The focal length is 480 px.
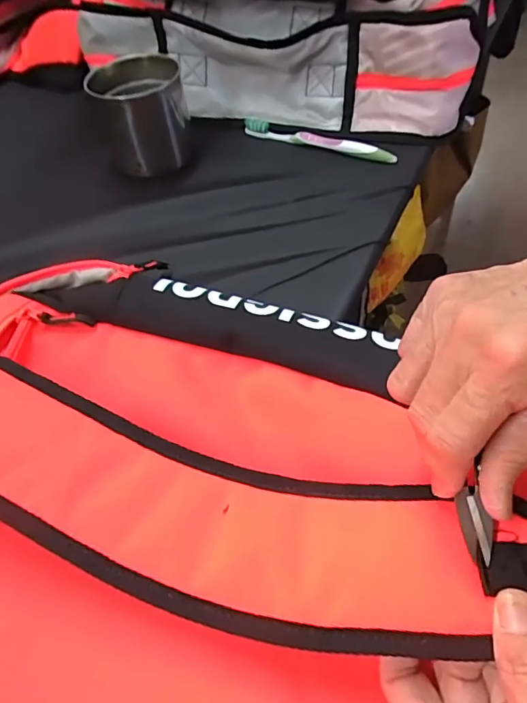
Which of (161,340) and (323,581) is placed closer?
(323,581)

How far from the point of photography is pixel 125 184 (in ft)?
1.80

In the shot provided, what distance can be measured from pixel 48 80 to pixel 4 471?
0.71 m

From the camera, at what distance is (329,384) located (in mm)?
332

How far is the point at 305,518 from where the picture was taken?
0.25m

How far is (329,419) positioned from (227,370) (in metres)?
0.08

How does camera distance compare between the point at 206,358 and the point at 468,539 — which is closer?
the point at 468,539

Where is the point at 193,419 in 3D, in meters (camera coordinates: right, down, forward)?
(-0.048, 0.046, 0.328)

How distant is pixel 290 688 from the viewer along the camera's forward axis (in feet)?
0.77

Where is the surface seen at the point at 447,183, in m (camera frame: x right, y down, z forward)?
(0.401, -0.365, 1.053)

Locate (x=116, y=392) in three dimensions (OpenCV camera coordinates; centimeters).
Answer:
(-10.5, 2.9, 34.4)

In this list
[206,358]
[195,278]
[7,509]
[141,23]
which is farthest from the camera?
[141,23]

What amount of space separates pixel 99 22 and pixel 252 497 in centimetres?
60.8

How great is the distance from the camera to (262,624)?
229 millimetres

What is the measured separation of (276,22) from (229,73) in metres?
0.09

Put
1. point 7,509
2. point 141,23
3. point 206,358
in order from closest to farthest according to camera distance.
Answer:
point 7,509 → point 206,358 → point 141,23

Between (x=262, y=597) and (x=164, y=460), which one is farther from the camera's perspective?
(x=164, y=460)

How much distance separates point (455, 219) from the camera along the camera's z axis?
1555 mm

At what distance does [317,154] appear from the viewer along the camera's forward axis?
54.4 centimetres

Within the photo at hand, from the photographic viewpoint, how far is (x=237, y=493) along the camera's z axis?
264 mm

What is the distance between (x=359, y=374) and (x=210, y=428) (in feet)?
0.35

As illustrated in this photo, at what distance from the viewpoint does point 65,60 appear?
681 mm

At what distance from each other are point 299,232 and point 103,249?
0.621 feet
